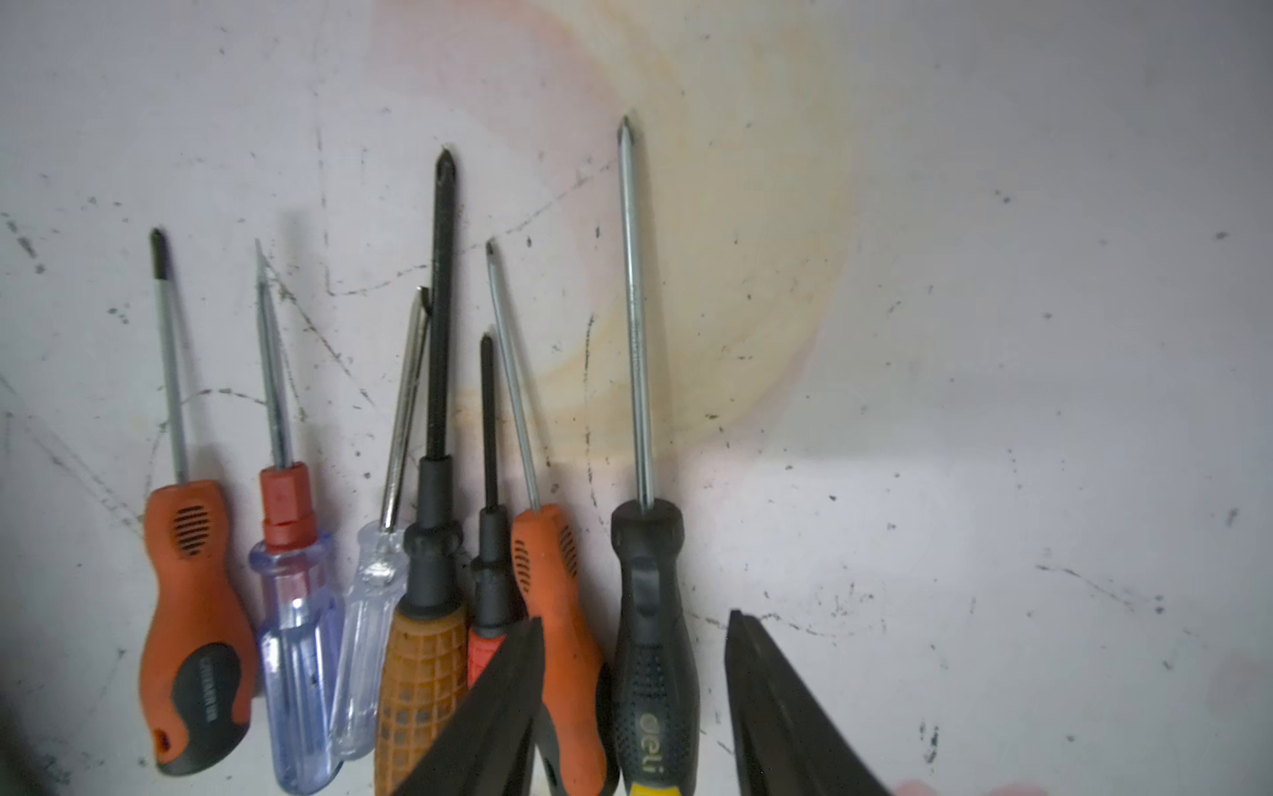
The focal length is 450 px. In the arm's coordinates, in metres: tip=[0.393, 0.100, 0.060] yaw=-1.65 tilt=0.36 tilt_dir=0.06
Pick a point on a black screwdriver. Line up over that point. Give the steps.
Black screwdriver: at (651, 619)
Going straight down, the gripper lands at: (637, 578)
Offset right in the picture ≈ 0.004 m
Offset up in the picture ≈ -0.012 m
Picture right, in the arm's axes = (cos(yaw), sin(yaw)) = (cos(-1.65), sin(-1.65)) = (-0.079, -0.997)
Picture up, in the arm's axes = (-sin(yaw), cos(yaw)) = (0.997, -0.079)
Move = offset right × picture right + offset up × picture up = 0.004 × (-0.079, -0.997) + (-0.012) × (0.997, -0.079) = (-0.012, -0.003) m
Goal = tip + move = (0.393, 0.100) + (-0.012, -0.003) = (0.381, 0.097) m
Distance to move = √((-0.012)² + (-0.003)²) = 0.012 m
Lined up to begin with (within 0.02 m)? 0.012 < 0.02, so yes
